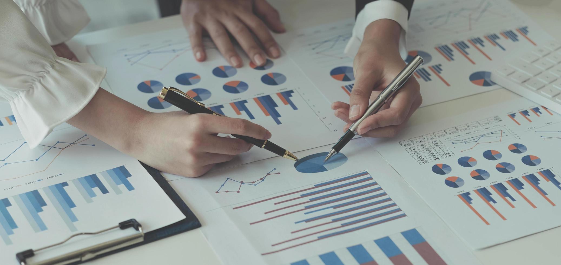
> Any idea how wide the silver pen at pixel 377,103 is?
0.9 cm
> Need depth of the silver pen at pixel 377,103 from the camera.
67.6 cm
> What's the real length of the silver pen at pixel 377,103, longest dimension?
13.2 cm
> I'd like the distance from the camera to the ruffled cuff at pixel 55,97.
63.4 cm
